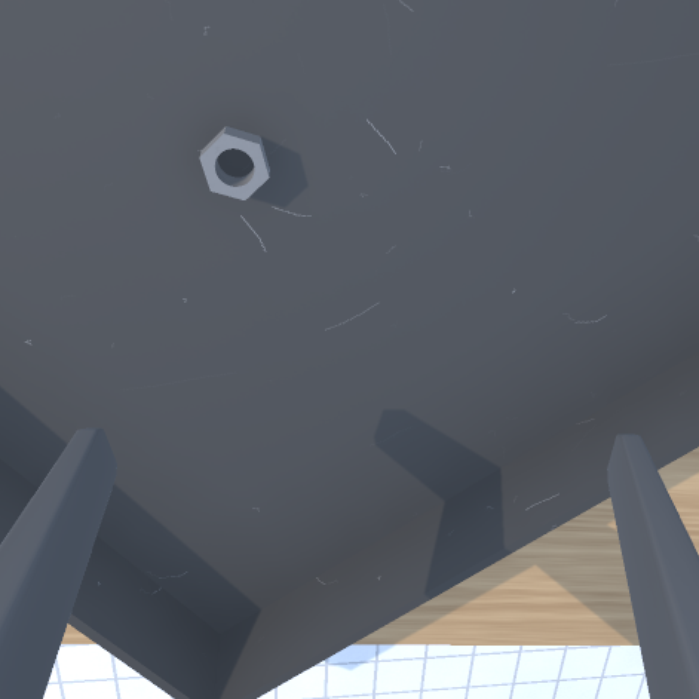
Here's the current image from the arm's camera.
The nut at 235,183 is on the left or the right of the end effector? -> left
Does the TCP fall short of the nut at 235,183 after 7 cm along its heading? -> No.
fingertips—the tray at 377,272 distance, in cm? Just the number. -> 5.7
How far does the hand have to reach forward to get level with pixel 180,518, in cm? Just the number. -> 3.2
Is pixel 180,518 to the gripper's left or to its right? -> left
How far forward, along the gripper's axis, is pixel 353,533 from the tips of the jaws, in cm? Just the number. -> 3.6
